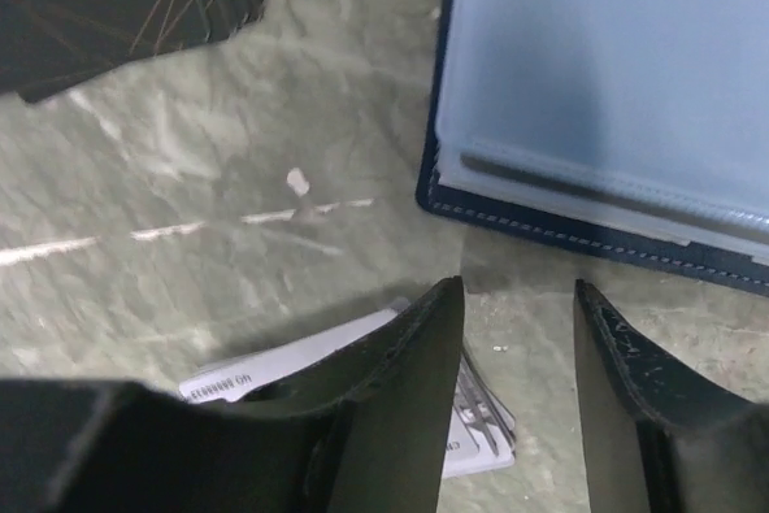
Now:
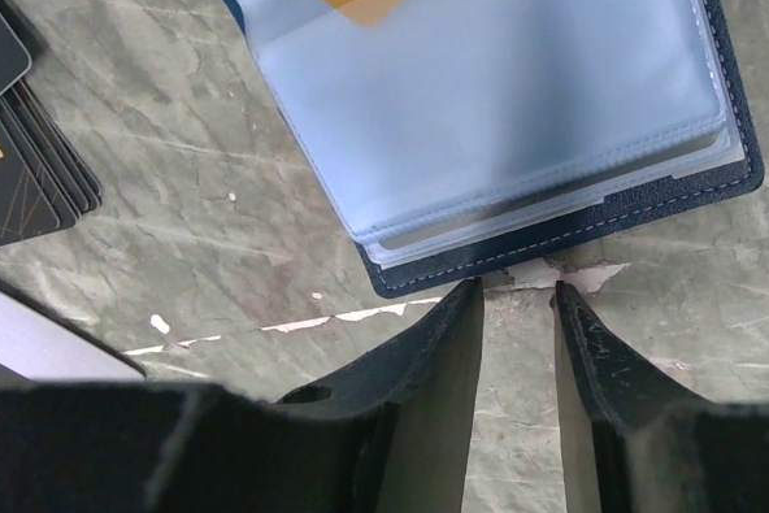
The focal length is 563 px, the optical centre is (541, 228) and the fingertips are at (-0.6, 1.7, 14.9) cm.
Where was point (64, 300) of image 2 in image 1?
[183, 146]
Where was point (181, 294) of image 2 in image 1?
[335, 143]
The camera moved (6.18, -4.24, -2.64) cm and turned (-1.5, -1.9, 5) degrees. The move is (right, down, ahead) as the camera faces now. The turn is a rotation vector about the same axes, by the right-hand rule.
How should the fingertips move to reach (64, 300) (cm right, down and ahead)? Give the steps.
Match in image 1: (183, 146)
Lens distortion: small
Corrected for the turn = (183, 146) rotated by (1.5, 1.9, -5) degrees = (201, 163)
Shift in x = 201 - 64 = 137 px
Pixels from centre = 201 - 541 = -340 px
Depth = (focal length * move right - pixels from centre * move ahead) / shift = (563 * 6.18 - (-340) * (-2.64)) / 137 = (3479.34 - 897.6) / 137 = 2581.74 / 137 = 18.8 cm
Right of the camera: about -16.2 cm
Down from the camera: about 2.5 cm
Offset = (right, down, depth) - fingertips = (-16.2, 2.5, 18.8) - (-0.6, 1.7, 14.9) = (-15.6, 0.8, 3.9) cm
Between the fingers? no
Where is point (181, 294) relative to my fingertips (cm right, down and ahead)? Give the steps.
Match in image 1: (335, 143)
Lens distortion: small
Corrected for the turn = (335, 143) rotated by (1.5, 1.9, -5) degrees = (348, 146)
Shift in x = 348 - 181 = 167 px
Pixels from centre = 348 - 541 = -193 px
Depth = (focal length * move right - pixels from centre * move ahead) / shift = (563 * 6.18 - (-193) * (-2.64)) / 167 = (3479.34 - 509.52) / 167 = 2969.82 / 167 = 17.8 cm
Right of the camera = (x - centre x) * depth / focal length = (181 - 541) * 17.8 / 563 = -11.4 cm
Down from the camera = (y - centre y) * depth / focal length = (294 - 228) * 17.8 / 563 = 2.1 cm
Offset = (right, down, depth) - fingertips = (-11.4, 2.1, 17.8) - (-0.6, 1.7, 14.9) = (-10.8, 0.4, 2.9) cm
Between the fingers? no
